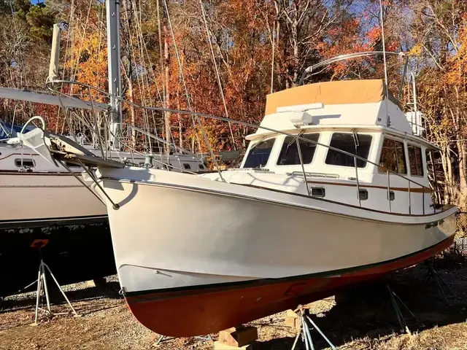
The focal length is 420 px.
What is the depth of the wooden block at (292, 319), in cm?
545.7
